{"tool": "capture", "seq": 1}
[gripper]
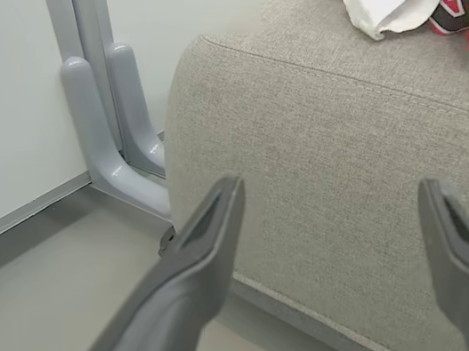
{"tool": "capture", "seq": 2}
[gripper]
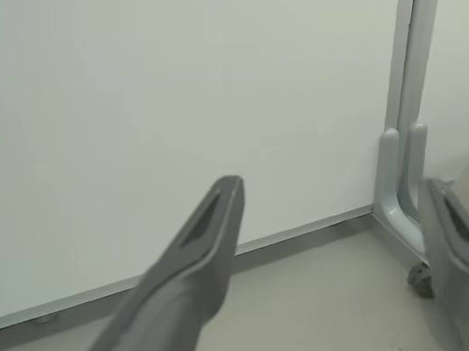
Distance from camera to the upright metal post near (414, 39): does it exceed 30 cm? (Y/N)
Y
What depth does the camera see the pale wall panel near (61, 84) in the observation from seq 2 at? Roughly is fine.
About 55 cm.
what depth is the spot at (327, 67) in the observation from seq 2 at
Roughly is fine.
About 65 cm from the camera.
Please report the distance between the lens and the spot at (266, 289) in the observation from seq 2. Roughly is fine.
Somewhere near 76 cm.
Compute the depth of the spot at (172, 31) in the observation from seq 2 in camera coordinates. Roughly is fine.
The spot at (172, 31) in the observation from seq 2 sits about 56 cm away.
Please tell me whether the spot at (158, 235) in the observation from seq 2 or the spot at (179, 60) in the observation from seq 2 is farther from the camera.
The spot at (158, 235) in the observation from seq 2 is further.
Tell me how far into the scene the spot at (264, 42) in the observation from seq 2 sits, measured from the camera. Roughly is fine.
Somewhere near 60 cm.
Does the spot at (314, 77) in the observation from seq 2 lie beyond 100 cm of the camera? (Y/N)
N
